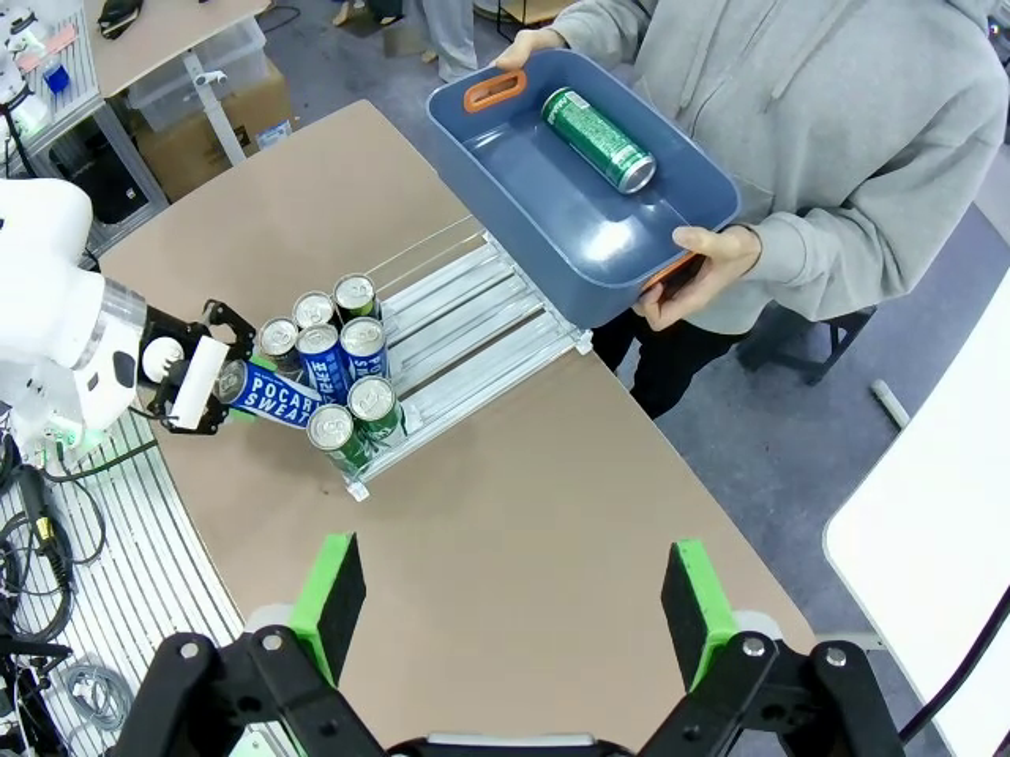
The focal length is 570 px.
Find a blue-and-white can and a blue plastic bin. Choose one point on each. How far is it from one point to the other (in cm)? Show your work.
Blue-and-white can: at (246, 387), depth ≈ 54.2 cm
Blue plastic bin: at (591, 243), depth ≈ 58.2 cm
Difference in the image plane ≈ 38.7 cm
Depth difference = 58.2 - 54.2 = 4.0 cm
Distance = √(difference in the image plane² + depth difference²) = √(38.7² + 4.0²) = 38.9 cm
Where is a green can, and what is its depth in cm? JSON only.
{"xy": [579, 125], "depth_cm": 55.5}
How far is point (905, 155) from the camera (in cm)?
43.7
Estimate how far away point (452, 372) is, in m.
0.764
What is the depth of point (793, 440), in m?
1.693
